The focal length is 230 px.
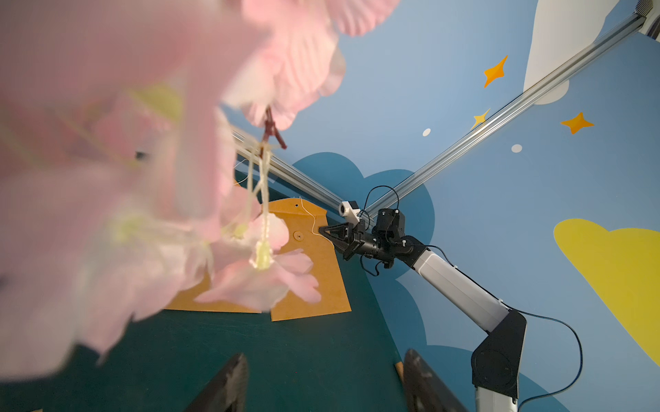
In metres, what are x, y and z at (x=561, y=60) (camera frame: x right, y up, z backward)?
(0.634, 0.412, -0.622)

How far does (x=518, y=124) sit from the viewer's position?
0.688 meters

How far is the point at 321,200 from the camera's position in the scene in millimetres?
743

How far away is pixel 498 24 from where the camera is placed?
1.591 feet

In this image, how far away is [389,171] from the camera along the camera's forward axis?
2.492 feet

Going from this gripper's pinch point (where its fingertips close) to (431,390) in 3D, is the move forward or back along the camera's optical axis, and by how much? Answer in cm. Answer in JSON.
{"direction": "back", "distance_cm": 2.5}

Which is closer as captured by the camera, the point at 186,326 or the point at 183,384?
the point at 183,384

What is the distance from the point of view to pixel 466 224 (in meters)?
0.711

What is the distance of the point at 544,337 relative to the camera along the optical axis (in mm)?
566

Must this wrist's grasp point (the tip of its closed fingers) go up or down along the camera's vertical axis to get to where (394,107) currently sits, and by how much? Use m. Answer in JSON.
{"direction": "up", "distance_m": 0.320}

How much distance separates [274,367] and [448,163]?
2.482 ft

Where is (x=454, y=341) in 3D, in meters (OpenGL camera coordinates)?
(0.372, -0.316, -0.665)

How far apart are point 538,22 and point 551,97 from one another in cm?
24.1

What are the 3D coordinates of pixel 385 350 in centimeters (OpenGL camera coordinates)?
(16.8, -33.0, -64.5)

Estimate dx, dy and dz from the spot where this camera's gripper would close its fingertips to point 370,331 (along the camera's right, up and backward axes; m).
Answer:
(0.121, -0.224, -0.535)

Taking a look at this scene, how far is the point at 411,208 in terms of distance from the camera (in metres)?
0.816

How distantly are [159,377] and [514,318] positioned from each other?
0.502m

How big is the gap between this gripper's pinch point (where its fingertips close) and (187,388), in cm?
25.3

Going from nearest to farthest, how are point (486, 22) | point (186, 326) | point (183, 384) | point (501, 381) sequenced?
point (183, 384) < point (186, 326) < point (501, 381) < point (486, 22)

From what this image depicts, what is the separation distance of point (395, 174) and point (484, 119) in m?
0.297

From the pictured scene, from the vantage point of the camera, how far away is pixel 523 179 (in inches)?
25.76

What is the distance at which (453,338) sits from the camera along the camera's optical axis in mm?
668

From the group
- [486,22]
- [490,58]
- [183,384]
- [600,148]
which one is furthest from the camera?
[600,148]

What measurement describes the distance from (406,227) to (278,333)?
0.583 meters

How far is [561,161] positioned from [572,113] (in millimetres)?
130

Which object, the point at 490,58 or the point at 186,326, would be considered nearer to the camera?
the point at 186,326

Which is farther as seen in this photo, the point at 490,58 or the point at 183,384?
the point at 490,58
